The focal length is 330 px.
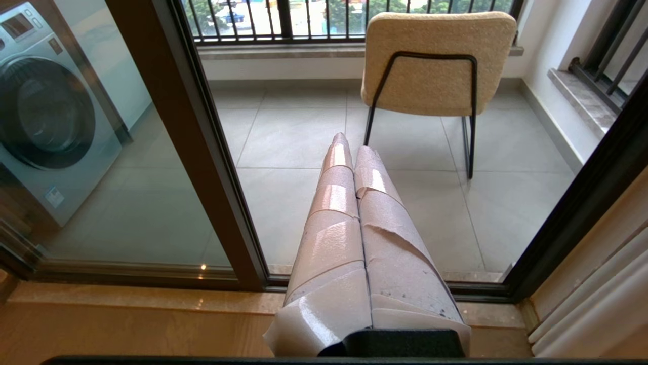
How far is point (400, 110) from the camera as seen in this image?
61.29 inches

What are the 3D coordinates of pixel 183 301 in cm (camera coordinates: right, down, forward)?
(-55.6, 43.7, 128.0)

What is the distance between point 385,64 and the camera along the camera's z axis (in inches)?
53.89

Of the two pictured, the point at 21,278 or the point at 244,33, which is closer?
the point at 21,278

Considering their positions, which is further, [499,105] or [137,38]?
[499,105]

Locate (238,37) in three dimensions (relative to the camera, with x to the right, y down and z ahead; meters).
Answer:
(-0.614, -1.096, 2.321)

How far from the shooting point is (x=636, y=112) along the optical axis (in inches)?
26.06

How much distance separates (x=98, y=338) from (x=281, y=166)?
112.4 cm

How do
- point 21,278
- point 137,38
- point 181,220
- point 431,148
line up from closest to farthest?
point 137,38
point 181,220
point 21,278
point 431,148

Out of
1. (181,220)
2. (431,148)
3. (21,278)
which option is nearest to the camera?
(181,220)

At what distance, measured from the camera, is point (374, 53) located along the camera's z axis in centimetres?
134.6

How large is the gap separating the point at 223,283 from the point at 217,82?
1714 mm

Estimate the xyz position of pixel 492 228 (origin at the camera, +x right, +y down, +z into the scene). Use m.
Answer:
(0.777, 0.175, 1.497)

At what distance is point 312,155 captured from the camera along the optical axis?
6.267ft

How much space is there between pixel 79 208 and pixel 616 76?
2.362 meters

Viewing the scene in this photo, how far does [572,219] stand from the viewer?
2.820 ft

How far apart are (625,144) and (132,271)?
1595 millimetres

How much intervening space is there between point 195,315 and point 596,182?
52.64 inches

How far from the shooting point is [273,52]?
7.402 feet

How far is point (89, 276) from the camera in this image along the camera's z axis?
132.4 centimetres

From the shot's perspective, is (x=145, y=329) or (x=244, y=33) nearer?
(x=145, y=329)

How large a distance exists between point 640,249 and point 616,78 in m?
1.357

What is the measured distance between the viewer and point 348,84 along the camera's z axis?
2404 mm
